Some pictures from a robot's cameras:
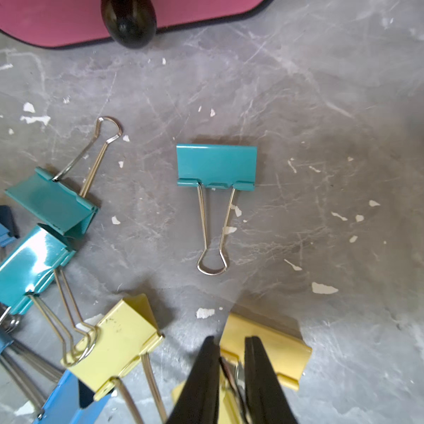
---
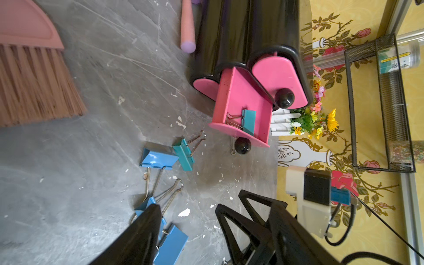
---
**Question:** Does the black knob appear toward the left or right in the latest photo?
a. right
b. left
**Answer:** a. right

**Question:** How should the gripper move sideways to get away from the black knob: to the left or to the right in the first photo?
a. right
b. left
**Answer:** a. right

